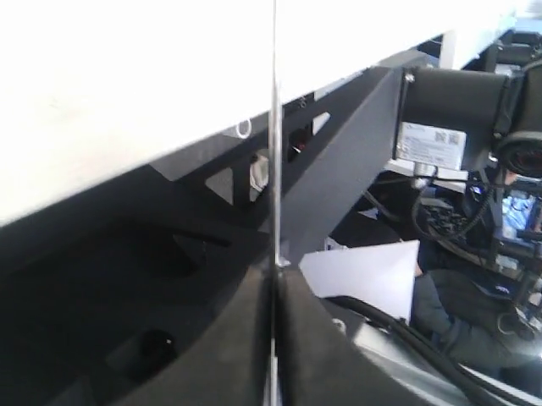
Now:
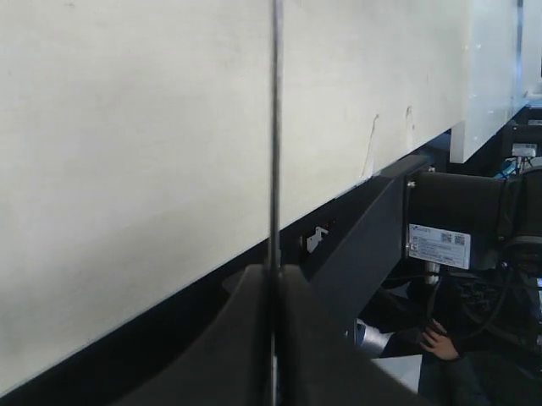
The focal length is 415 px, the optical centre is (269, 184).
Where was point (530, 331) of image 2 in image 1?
[490, 251]
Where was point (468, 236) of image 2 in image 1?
[463, 134]
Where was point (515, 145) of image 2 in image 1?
[498, 66]
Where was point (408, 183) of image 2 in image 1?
[407, 77]
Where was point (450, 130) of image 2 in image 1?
[441, 37]
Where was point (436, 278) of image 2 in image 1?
[423, 182]
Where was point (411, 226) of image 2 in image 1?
[404, 124]
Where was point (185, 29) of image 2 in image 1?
out of view
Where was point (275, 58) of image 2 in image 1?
out of view
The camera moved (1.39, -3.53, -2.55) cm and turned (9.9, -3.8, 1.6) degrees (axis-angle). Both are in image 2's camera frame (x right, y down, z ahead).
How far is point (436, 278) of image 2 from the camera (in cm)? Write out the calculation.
In image 1: (423, 182)
Lens distortion: small
With the camera's turn undone = (423, 182) rotated by (-9.9, 3.8, -1.6) degrees = (458, 250)
Shift in y = 250 - 278 = -28 px
Pixels from centre = 250 - 184 = 66 px
Depth = (focal length * move down - pixels from centre * move ahead) / shift = (415 * (-3.53) - 66 * (-2.55)) / (-28) = (-1464.95 - (-168.3)) / (-28) = -1296.65 / (-28) = 46.3 cm
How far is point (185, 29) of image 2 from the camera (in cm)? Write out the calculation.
In image 1: out of view, so can't triangulate
Depth by eye: about 20.5 cm
